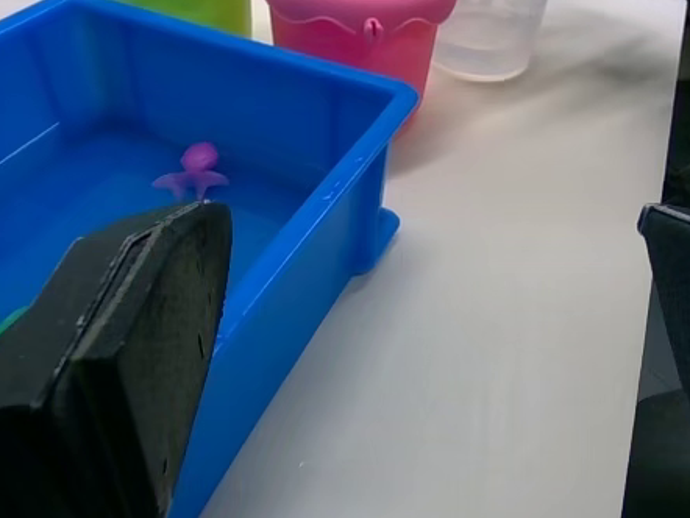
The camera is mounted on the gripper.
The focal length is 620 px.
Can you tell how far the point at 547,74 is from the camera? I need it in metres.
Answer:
Around 0.450 metres.
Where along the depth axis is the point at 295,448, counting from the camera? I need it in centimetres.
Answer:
That's 23.8 centimetres.
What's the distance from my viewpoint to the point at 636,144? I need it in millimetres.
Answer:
I'd say 394 millimetres.
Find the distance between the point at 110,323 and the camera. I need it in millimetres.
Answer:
The point at 110,323 sits about 62 millimetres away.
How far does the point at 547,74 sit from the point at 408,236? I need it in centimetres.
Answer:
21.6 centimetres
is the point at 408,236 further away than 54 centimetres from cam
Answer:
nope
